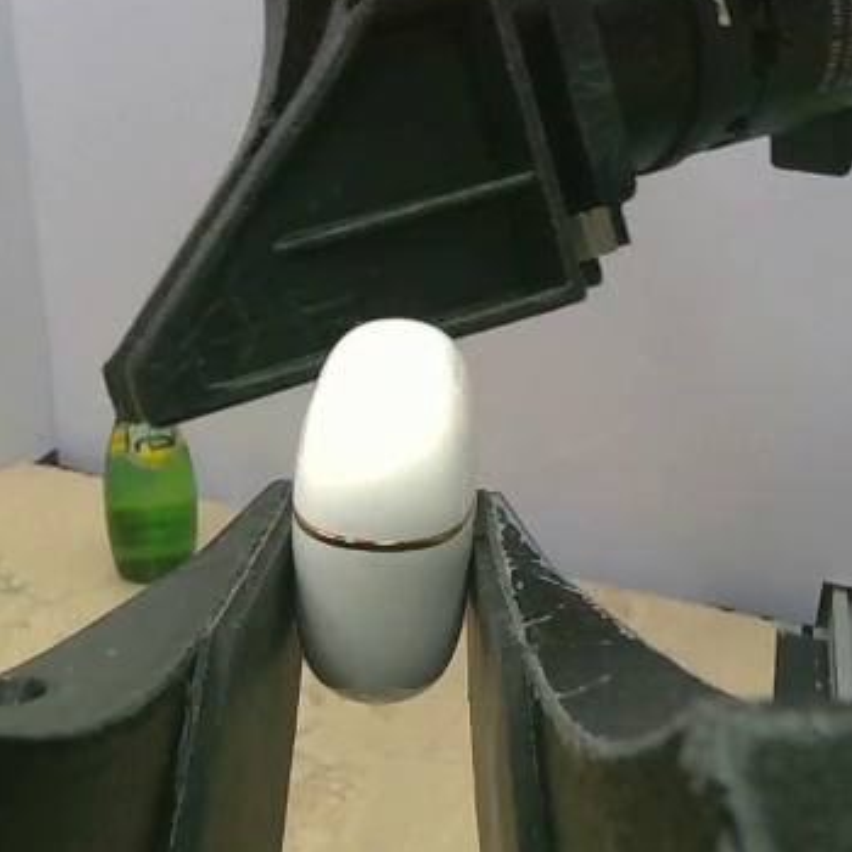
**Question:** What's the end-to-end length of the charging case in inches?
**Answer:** 1.9 inches

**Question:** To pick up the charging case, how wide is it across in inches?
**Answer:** 0.9 inches

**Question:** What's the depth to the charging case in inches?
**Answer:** 4.2 inches

